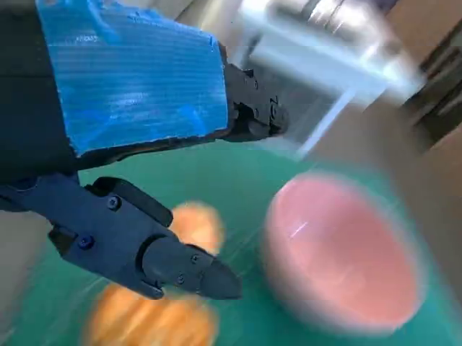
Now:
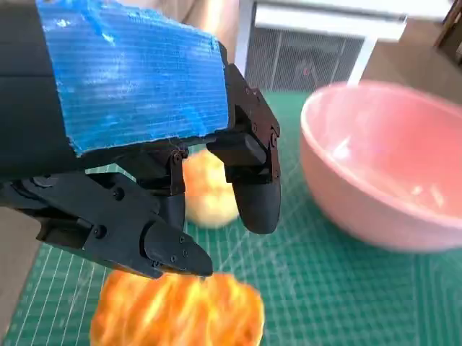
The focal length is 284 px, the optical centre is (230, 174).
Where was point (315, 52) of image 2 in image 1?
[301, 93]
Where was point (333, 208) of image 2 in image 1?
[278, 287]
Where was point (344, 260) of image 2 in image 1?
[277, 322]
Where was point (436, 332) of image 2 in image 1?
out of view
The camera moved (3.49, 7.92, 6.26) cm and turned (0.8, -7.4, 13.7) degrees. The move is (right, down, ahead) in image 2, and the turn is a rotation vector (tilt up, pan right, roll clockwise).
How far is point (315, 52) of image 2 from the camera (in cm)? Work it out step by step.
In image 1: (301, 93)
Lens distortion: small
With the camera's turn undone = (301, 93) rotated by (-0.8, 7.4, -13.7) degrees = (319, 75)
Parallax in y = 75 - 52 = 23 px
Pixels from centre = 75 - 174 = -99 px
Depth = (focal length * move down - pixels from centre * move ahead) / parallax = (284 * 7.92 - (-99) * 6.26) / 23 = (2249.28 - (-619.74)) / 23 = 2869.02 / 23 = 124.7 cm
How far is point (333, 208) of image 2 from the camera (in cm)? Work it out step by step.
In image 1: (278, 287)
Lens distortion: small
With the camera's turn undone = (278, 287) rotated by (-0.8, 7.4, -13.7) degrees = (344, 276)
Parallax in y = 276 - 208 = 68 px
Pixels from centre = 276 - 174 = 102 px
Depth = (focal length * move down - pixels from centre * move ahead) / parallax = (284 * 7.92 - 102 * 6.26) / 68 = (2249.28 - 638.52) / 68 = 1610.76 / 68 = 23.7 cm
